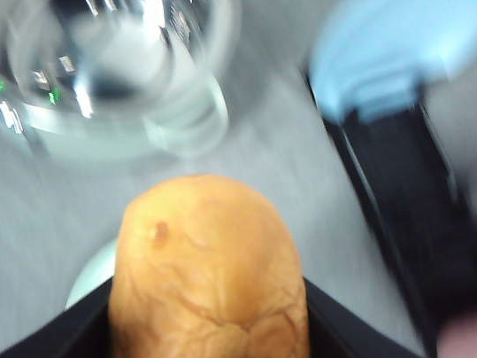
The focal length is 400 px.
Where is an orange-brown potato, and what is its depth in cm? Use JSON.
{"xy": [208, 311], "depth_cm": 7.9}
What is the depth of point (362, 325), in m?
0.084
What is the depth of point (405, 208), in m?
0.437
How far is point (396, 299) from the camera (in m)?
0.436
